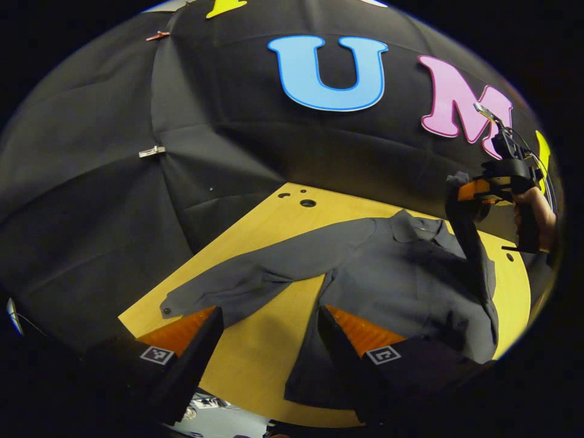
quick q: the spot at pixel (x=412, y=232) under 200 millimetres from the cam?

No.

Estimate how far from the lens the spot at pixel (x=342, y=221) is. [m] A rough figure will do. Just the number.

0.54

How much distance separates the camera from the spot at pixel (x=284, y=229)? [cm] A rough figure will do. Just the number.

53

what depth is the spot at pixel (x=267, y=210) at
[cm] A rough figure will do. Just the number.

61

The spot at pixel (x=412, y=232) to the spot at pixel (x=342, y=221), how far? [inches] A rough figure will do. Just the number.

8

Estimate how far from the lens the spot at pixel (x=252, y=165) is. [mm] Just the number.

715

